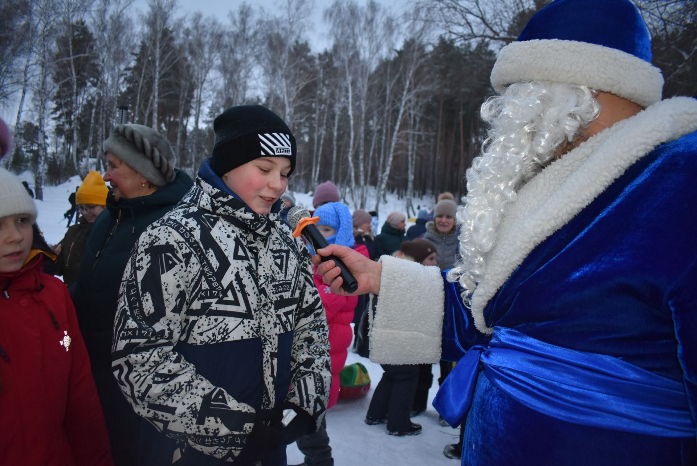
What's the distance to the microphone located at (318, 242) from the camera position? Answer in inches. Roughly is fine.
Approx. 42 in.

Estimate the camera's range to the red winter coat located at (337, 326). Answer in inches. Roughly is fine.
Approx. 77 in.

Of the two, the gray fur hat located at (143, 152) and the spot at pixel (304, 372), which one is farther back?
The gray fur hat located at (143, 152).

From where the camera sits, does the spot at pixel (696, 288) lie nearer than the spot at pixel (353, 397)? Reply YES or NO.
YES.

Estimate how far from the lens the spot at pixel (630, 38) is. Answer in inches. Roughly is fine.
Approx. 31 in.

If you measured straight from the gray fur hat located at (143, 152) to the microphone located at (318, 242) with a ruler, what would you get? Answer in inches. Roughly is fine.
Approx. 26 in.

